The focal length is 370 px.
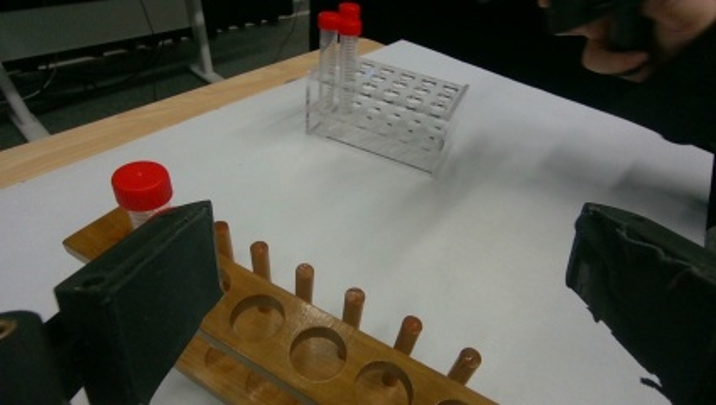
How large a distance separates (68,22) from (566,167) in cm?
173.6

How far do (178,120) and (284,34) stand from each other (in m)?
2.15

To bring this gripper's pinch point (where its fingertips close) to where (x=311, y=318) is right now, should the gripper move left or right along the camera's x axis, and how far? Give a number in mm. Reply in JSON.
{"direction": "left", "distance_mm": 30}

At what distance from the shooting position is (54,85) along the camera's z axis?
1642 millimetres

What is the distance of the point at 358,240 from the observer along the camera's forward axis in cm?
31.0

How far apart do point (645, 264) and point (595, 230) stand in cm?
1.3

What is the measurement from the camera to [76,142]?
40.2 centimetres

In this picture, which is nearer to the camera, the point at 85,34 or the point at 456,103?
the point at 456,103

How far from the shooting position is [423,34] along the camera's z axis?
1127 millimetres

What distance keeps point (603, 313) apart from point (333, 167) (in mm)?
318

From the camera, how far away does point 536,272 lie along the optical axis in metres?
0.30

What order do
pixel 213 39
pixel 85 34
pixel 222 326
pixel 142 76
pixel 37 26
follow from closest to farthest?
pixel 222 326 < pixel 37 26 < pixel 85 34 < pixel 142 76 < pixel 213 39

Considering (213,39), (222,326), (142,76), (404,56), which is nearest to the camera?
(222,326)

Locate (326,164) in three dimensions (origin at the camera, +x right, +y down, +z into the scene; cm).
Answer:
(-3.3, -4.0, 38.2)

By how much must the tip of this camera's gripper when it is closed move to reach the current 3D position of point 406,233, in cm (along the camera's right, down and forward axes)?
(3.2, 1.9, 20.7)

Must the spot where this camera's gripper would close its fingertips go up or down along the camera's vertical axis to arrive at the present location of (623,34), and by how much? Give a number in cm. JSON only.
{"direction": "up", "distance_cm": 13.5}

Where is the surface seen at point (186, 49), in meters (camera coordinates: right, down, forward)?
(-0.957, -0.857, 2.034)

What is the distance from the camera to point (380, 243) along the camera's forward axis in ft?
1.01

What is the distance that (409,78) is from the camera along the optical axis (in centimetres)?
40.2

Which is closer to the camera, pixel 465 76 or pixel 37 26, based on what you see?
pixel 465 76

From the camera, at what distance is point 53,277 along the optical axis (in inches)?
10.07

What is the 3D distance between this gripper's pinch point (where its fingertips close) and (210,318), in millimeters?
93

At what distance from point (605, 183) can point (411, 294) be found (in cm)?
28.2

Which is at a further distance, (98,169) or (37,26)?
(37,26)

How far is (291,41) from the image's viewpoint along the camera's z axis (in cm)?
227.9

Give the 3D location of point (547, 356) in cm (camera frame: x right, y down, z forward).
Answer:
(12.9, 10.5, 24.7)

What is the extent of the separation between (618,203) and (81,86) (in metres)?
2.06
